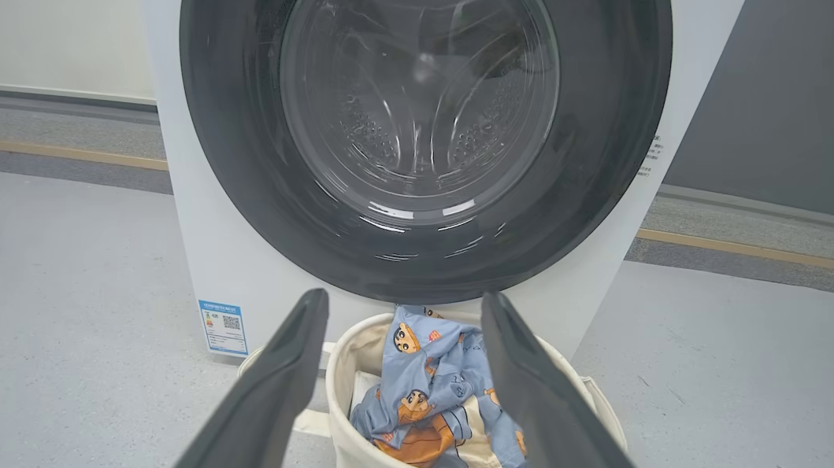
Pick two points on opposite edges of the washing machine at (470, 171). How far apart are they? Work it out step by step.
Actual span ≈ 64.2 cm
Edges: (169, 171), (665, 171)
Span in the image = 665 - 169 = 496 px
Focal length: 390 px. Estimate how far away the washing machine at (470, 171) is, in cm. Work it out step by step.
Distance from the camera = focal length · actual span / span in the image = 390 · 64.2 / 496 = 50.5 cm
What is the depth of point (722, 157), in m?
1.411
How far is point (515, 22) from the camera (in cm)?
40.1
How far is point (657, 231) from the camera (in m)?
1.291
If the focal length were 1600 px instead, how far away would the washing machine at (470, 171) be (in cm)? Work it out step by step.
Distance from the camera = focal length · actual span / span in the image = 1600 · 64.2 / 496 = 207.1 cm
